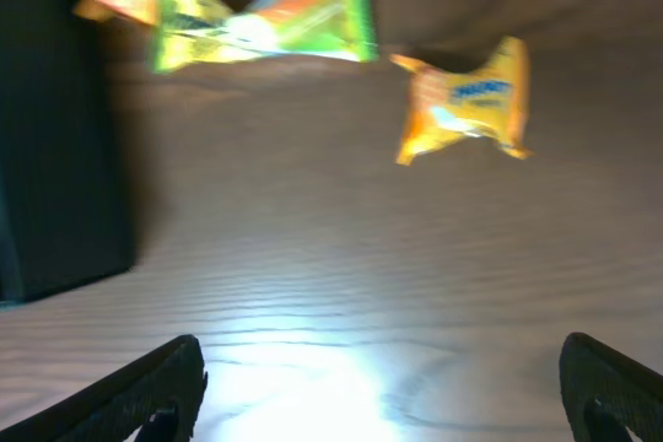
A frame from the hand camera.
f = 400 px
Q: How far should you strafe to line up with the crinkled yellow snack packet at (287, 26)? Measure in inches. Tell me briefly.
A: Approximately 1.9 inches left.
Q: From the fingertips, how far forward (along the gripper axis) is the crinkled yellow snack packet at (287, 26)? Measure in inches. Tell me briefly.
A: Estimated 6.5 inches.
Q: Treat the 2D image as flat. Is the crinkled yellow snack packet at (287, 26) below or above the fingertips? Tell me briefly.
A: In the 2D image, the crinkled yellow snack packet at (287, 26) is above the fingertips.
